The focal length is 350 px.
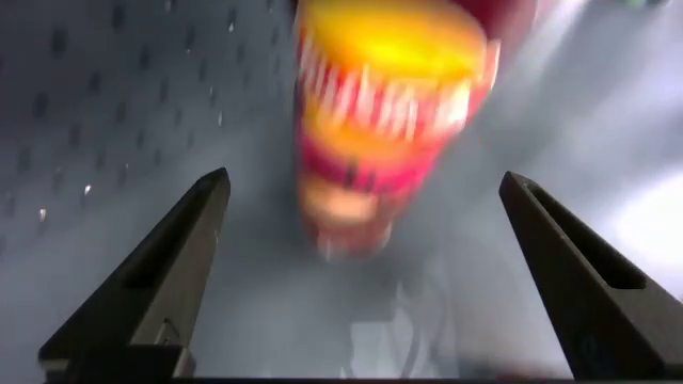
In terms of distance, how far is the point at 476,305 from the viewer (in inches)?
8.30

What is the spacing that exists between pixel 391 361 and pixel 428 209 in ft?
0.324

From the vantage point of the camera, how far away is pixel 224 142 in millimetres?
256

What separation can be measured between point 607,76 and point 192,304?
14.32 inches

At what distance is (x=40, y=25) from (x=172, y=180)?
0.373 feet

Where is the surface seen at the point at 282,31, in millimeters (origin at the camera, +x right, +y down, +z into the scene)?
(-42, -112, 233)

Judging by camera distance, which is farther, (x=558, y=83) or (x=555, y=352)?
(x=558, y=83)

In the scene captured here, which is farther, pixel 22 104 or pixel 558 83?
pixel 558 83

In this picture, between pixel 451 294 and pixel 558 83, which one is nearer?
pixel 451 294

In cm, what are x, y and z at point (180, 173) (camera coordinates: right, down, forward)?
(-11.7, -1.7, 24.6)

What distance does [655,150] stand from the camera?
0.871ft

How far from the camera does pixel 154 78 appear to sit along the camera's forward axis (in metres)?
0.201

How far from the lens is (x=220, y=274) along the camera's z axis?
0.219 meters

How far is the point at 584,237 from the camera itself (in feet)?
0.304

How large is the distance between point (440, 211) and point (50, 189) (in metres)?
0.247

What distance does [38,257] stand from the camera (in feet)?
0.718

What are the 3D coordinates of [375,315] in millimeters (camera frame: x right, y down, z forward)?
(19, 72, 210)

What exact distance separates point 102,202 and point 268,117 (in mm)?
129

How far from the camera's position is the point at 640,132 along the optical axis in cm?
27.2

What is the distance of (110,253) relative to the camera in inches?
8.71

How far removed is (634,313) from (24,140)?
258mm
